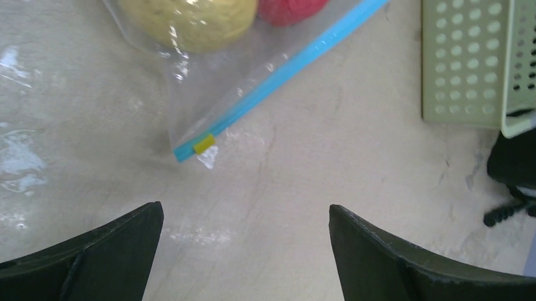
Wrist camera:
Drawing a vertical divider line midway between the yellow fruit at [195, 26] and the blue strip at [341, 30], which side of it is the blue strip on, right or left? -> right
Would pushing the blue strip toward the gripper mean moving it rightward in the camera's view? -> no
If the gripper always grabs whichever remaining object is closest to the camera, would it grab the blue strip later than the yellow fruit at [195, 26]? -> yes
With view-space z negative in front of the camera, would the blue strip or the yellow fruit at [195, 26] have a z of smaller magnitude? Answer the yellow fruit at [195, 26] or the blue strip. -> the yellow fruit
